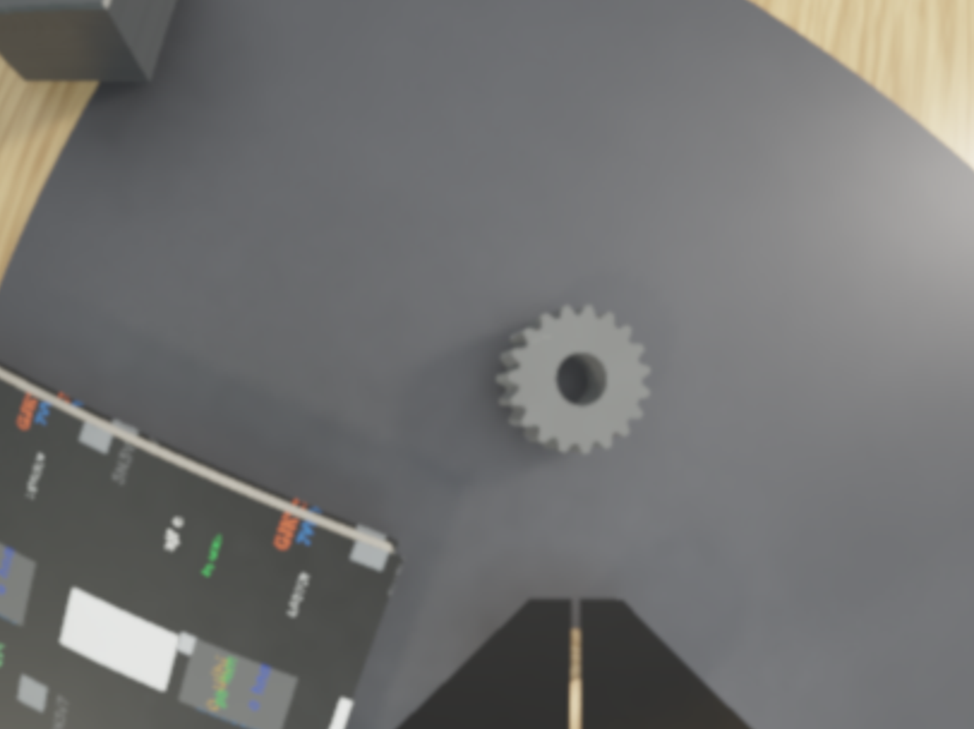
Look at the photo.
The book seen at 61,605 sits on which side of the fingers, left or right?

Looks like left.

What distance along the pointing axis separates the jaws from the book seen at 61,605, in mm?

The book seen at 61,605 is 24mm ahead.

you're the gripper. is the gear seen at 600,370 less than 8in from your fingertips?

yep

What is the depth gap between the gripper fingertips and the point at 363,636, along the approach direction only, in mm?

43mm in the pointing direction.

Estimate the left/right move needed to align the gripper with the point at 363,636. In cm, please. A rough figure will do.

Just about 5cm left.

